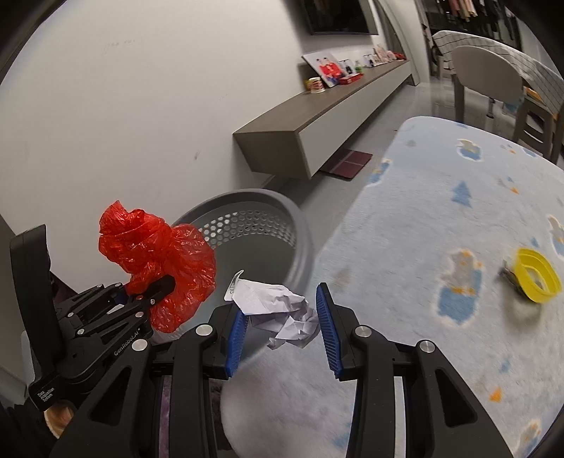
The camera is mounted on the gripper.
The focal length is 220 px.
Does pixel [378, 286] fall at a range of less than 30 cm from the camera?
yes
Does pixel [291, 72] fall at a range of less than 200 cm from the camera?
yes
Does pixel [209, 179] fall at a range of less than 100 cm from the camera?
yes
